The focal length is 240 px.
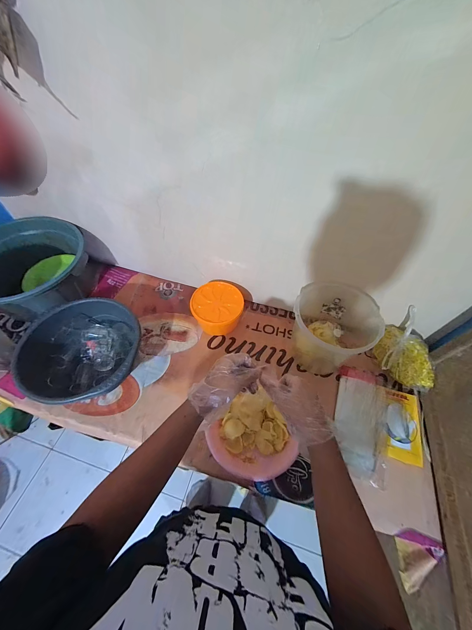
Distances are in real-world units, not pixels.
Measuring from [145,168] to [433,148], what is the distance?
0.70 metres

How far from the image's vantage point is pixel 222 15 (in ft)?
1.39

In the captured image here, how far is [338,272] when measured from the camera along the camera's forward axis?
0.76 metres

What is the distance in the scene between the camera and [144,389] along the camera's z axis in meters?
0.79

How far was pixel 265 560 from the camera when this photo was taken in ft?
1.04

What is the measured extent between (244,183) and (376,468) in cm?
87.7

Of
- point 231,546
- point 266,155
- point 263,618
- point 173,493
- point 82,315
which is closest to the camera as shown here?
point 263,618

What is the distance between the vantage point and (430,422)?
72.1cm

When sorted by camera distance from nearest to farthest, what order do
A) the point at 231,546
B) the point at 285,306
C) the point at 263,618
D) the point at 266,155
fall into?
the point at 263,618, the point at 231,546, the point at 266,155, the point at 285,306

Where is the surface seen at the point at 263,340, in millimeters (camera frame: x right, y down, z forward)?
(105, 100, 917)

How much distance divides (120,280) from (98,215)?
0.29 m

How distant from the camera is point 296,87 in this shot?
1.536 feet

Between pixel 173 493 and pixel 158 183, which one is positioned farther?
pixel 173 493

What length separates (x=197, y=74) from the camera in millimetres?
492

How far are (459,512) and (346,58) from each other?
100.7 centimetres

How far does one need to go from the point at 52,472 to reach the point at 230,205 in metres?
1.67

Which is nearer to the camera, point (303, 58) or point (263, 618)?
point (263, 618)

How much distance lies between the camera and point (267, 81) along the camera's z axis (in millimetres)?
477

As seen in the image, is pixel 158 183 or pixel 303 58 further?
pixel 158 183

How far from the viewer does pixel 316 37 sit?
0.41m

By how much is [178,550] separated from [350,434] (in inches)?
23.28

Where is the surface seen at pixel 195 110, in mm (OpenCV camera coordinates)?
(-92, -465, 538)

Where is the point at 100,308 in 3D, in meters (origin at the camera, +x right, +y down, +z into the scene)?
(-0.504, -0.024, 0.878)
